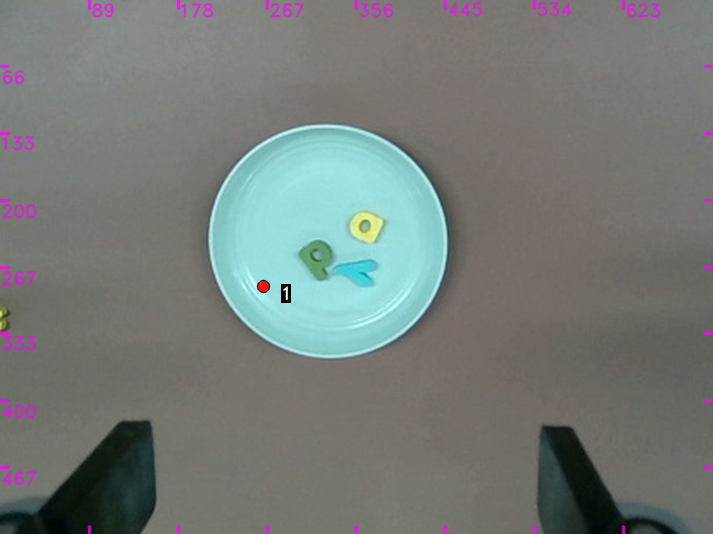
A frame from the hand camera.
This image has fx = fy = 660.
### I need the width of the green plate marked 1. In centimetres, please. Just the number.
20.0

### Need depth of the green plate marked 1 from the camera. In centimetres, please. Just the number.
57.2

